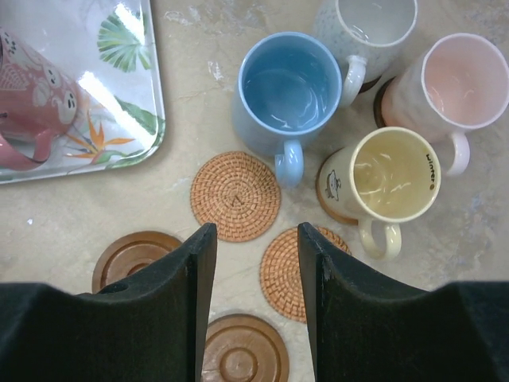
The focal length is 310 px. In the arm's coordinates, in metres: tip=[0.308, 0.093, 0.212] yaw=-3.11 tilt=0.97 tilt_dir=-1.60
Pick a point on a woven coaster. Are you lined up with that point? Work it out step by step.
Woven coaster: at (235, 192)
Where the gripper would land, going straight down: (244, 222)
Offset right in the image ≈ -0.010 m
Offset up in the image ≈ 0.032 m
Image right, in the arm's axes = (cos(yaw), sin(yaw)) = (cos(-3.11), sin(-3.11)) = (-1.000, -0.032)
Image up, in the arm's axes = (-sin(yaw), cos(yaw)) = (0.032, -1.000)
Move = offset right × image right + offset up × image up = -0.010 × (-1.000, -0.032) + 0.032 × (0.032, -1.000) = (0.011, -0.032) m
Goal = tip + move = (0.308, 0.093) + (0.011, -0.032) = (0.319, 0.061) m
Distance to move = √(0.011² + (-0.032)²) = 0.034 m
Lined up (within 0.02 m)? 0.034 ≥ 0.02, so no
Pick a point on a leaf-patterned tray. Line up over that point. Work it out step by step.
Leaf-patterned tray: at (99, 41)
Where the gripper would land, going straight down: (244, 222)
Offset right in the image ≈ -0.160 m
Offset up in the image ≈ 0.199 m
Image right, in the arm's axes = (cos(yaw), sin(yaw)) = (cos(-3.11), sin(-3.11)) = (-1.000, -0.032)
Image up, in the arm's axes = (-sin(yaw), cos(yaw)) = (0.032, -1.000)
Move = offset right × image right + offset up × image up = -0.160 × (-1.000, -0.032) + 0.199 × (0.032, -1.000) = (0.166, -0.194) m
Goal = tip + move = (0.308, 0.093) + (0.166, -0.194) = (0.474, -0.101) m
Distance to move = √(0.166² + (-0.194)²) = 0.255 m
Lined up before the move (within 0.02 m)? 0.255 ≥ 0.02, so no
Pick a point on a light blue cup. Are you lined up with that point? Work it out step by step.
Light blue cup: at (287, 95)
Where the gripper would land, going straight down: (244, 222)
Offset right in the image ≈ 0.048 m
Offset up in the image ≈ 0.142 m
Image right, in the arm's axes = (cos(yaw), sin(yaw)) = (cos(-3.11), sin(-3.11)) = (-1.000, -0.032)
Image up, in the arm's axes = (-sin(yaw), cos(yaw)) = (0.032, -1.000)
Move = offset right × image right + offset up × image up = 0.048 × (-1.000, -0.032) + 0.142 × (0.032, -1.000) = (-0.043, -0.144) m
Goal = tip + move = (0.308, 0.093) + (-0.043, -0.144) = (0.265, -0.051) m
Distance to move = √((-0.043)² + (-0.144)²) = 0.150 m
Lined up (within 0.02 m)? 0.150 ≥ 0.02, so no
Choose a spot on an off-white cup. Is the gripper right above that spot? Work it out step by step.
Off-white cup: at (382, 178)
Where the gripper would land, going straight down: (244, 222)
Offset right in the image ≈ 0.156 m
Offset up in the image ≈ 0.048 m
Image right, in the arm's axes = (cos(yaw), sin(yaw)) = (cos(-3.11), sin(-3.11)) = (-1.000, -0.032)
Image up, in the arm's axes = (-sin(yaw), cos(yaw)) = (0.032, -1.000)
Move = offset right × image right + offset up × image up = 0.156 × (-1.000, -0.032) + 0.048 × (0.032, -1.000) = (-0.154, -0.053) m
Goal = tip + move = (0.308, 0.093) + (-0.154, -0.053) = (0.154, 0.040) m
Distance to move = √((-0.154)² + (-0.053)²) = 0.163 m
Lined up (within 0.02 m)? 0.163 ≥ 0.02, so no
